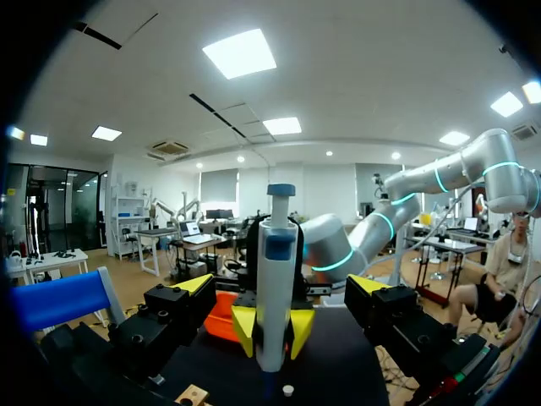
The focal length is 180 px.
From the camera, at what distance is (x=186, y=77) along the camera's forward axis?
4.588 ft

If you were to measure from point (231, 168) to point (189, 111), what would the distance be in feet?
11.658

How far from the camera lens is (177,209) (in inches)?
205.00

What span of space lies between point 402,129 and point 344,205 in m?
2.872

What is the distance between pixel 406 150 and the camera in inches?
131.77

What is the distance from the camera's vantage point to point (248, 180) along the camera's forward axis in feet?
18.366

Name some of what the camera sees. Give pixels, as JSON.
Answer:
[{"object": "pipette", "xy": [275, 280]}]

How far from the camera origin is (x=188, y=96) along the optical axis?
177.4cm

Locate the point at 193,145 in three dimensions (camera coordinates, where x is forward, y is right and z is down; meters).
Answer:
(3.585, -1.981, -1.529)

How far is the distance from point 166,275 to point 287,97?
3.395m

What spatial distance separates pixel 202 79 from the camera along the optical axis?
1.521 m

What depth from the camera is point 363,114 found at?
234.6cm

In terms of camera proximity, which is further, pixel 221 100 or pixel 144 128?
pixel 144 128

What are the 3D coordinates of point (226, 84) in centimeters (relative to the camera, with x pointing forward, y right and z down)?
(169.2, -64.1, -153.4)

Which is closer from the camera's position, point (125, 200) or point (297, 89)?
point (297, 89)

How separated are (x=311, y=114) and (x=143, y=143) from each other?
139.42 inches

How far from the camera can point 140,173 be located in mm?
3821

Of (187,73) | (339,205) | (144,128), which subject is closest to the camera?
(187,73)
